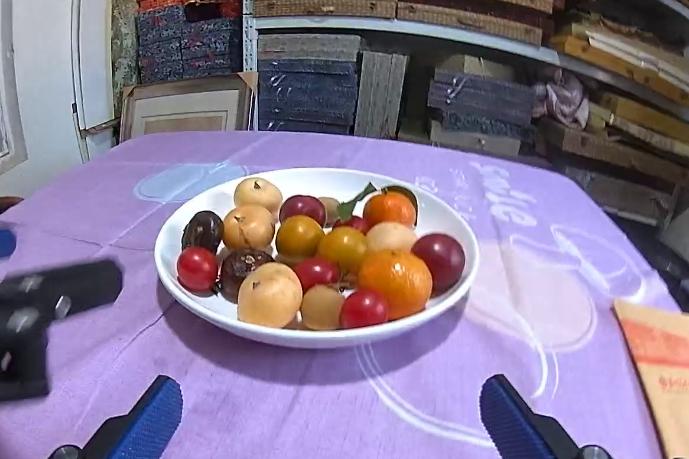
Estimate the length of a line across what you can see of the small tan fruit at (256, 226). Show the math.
Physical span: about 4.0 cm
Edges: (224, 226), (275, 226)
Span in the image = 275 - 224 = 51 px
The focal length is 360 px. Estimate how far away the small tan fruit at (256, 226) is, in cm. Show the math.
Distance = focal length * physical span / span in the image = 360 * 4.0 / 51 = 28.2 cm
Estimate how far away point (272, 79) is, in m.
1.252
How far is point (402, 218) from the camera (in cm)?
30.1
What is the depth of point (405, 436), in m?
0.178
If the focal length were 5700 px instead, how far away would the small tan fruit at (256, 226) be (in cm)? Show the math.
Distance = focal length * physical span / span in the image = 5700 * 4.0 / 51 = 447.1 cm
